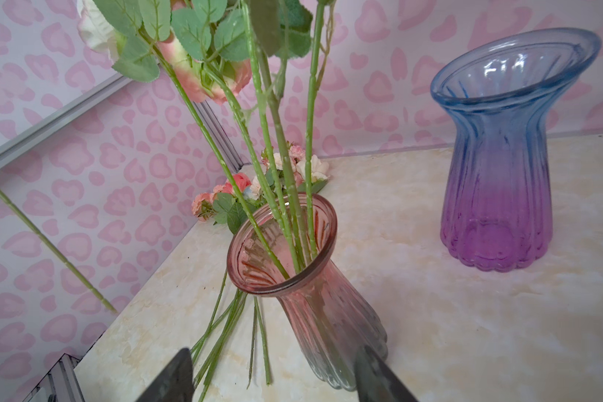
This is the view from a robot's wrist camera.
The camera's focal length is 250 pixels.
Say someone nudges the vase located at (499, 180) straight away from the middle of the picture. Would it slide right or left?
Right
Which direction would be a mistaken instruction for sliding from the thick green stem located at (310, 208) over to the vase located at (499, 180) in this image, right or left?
Left
